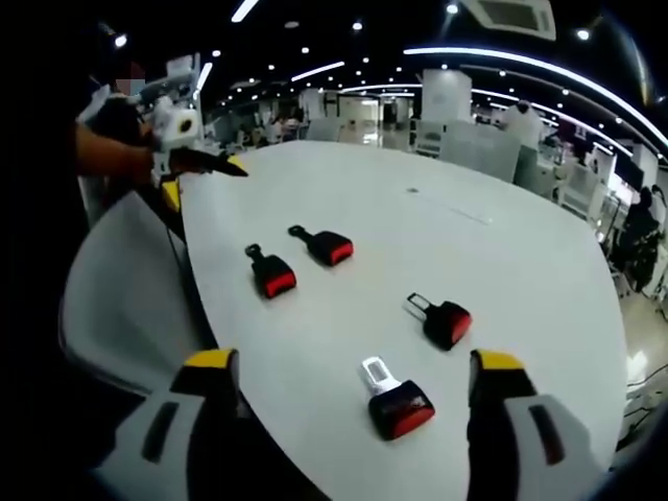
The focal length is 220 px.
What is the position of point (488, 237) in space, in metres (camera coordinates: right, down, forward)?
(0.326, -0.041, 0.413)

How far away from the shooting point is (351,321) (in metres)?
0.26

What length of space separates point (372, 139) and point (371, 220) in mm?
5800

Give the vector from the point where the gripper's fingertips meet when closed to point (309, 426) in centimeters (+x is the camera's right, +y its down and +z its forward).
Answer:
(-3.5, 9.9, 3.5)

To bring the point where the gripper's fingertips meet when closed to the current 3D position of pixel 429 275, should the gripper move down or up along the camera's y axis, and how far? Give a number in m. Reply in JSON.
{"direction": "up", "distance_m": 0.032}

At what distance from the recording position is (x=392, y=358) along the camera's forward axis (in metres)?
0.22

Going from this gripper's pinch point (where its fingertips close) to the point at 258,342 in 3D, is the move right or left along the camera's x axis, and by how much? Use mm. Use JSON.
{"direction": "left", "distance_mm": 106}

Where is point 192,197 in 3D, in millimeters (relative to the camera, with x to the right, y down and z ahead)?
(-597, -231, 708)

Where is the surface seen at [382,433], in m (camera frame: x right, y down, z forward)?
(0.037, 0.165, 0.152)

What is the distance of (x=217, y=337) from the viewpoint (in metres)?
0.24

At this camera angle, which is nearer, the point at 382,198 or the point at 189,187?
the point at 382,198

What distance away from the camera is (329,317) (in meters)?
0.27

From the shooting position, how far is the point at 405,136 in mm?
4900

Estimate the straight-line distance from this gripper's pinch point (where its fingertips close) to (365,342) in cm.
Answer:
12.1

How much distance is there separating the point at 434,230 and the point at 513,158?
856 millimetres

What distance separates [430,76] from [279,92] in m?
4.31

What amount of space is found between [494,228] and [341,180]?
19.64 inches

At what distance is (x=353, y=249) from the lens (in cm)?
36.1

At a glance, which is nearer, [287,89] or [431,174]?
[431,174]

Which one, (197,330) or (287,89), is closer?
(197,330)

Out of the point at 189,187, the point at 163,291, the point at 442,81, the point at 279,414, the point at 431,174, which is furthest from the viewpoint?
the point at 442,81

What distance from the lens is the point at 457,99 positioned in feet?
10.63

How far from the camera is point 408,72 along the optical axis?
4214 mm

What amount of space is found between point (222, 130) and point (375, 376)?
6708 millimetres

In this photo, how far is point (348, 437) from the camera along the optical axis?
151mm

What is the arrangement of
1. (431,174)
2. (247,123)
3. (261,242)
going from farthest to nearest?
(247,123)
(431,174)
(261,242)

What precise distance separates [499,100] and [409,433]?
694.0 centimetres
